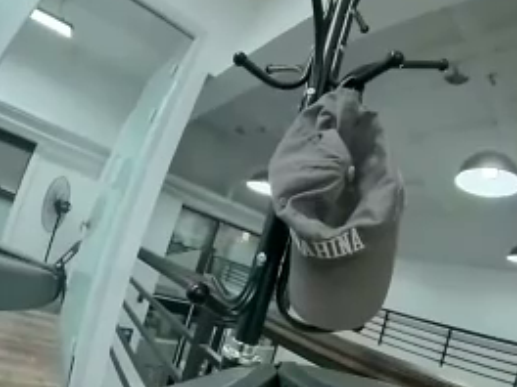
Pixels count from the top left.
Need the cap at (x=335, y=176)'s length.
Around 24.9cm

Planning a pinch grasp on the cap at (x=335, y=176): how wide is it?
Around 11.6cm

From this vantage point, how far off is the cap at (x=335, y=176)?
Around 27.3cm

